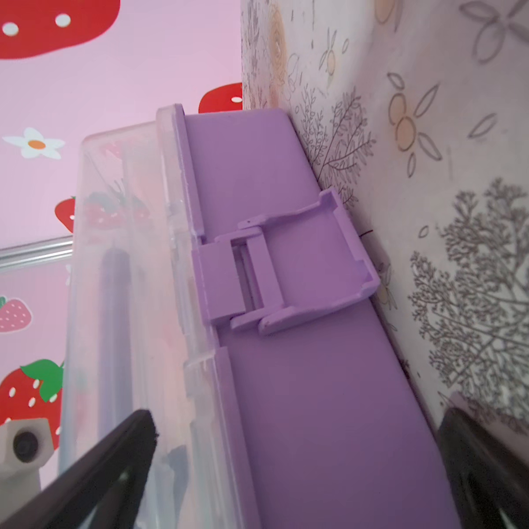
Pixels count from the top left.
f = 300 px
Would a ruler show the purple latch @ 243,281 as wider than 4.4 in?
no
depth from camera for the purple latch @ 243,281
11.8 cm
